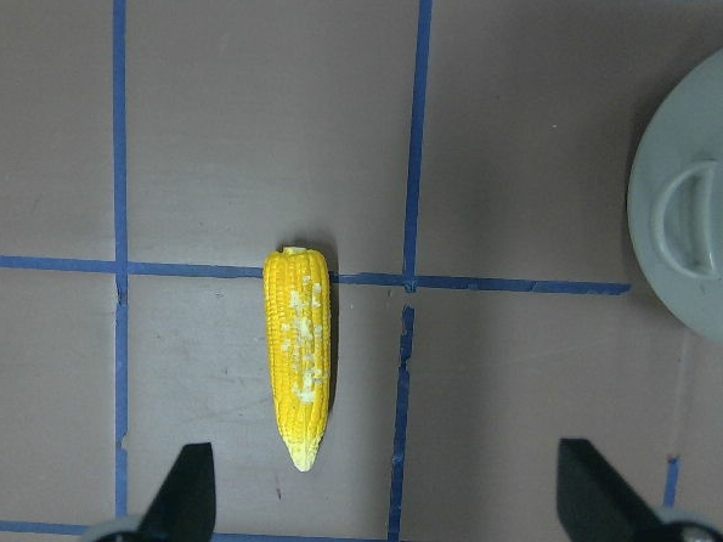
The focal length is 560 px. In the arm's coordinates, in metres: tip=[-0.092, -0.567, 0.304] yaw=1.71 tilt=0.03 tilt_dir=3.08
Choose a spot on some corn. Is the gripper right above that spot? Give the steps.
Corn: at (298, 305)
Going straight down, the gripper lands at: (353, 291)
Gap right in the picture ≈ -0.043 m
Gap up in the picture ≈ -0.002 m
Picture right, in the arm's axes = (cos(yaw), sin(yaw)) = (cos(1.71), sin(1.71)) = (-0.139, 0.990)
Picture up, in the arm's axes = (-sin(yaw), cos(yaw)) = (-0.990, -0.139)
Move = gap right · picture right + gap up · picture up = -0.043 · (-0.139, 0.990) + (-0.002) · (-0.990, -0.139) = (0.008, -0.042) m
Goal = tip + move = (-0.092, -0.567) + (0.008, -0.042) = (-0.084, -0.609) m
Distance to move = √(0.008² + (-0.042)²) = 0.043 m
Lined up (within 0.02 m)? 0.043 ≥ 0.02, so no
